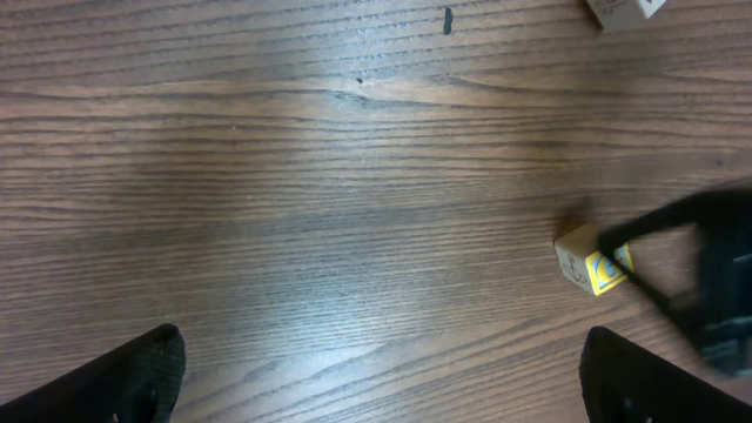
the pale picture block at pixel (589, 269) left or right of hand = right
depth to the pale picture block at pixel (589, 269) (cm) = 22.9
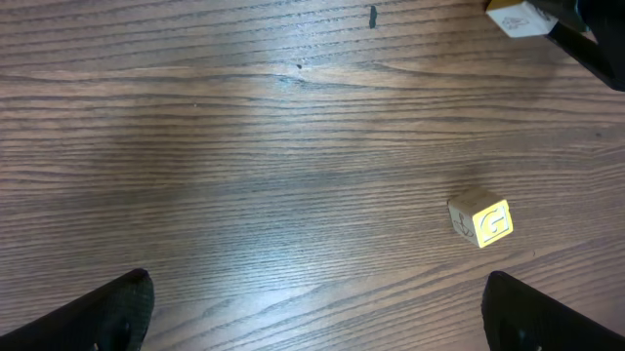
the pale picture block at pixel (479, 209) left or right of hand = right
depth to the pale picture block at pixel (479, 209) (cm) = 22.8
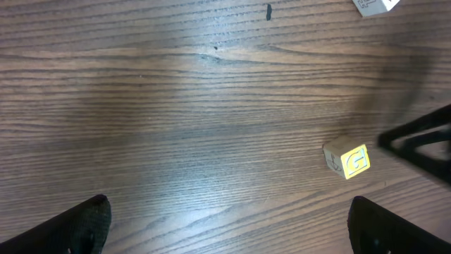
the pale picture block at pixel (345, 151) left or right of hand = right
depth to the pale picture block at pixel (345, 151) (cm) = 22.7
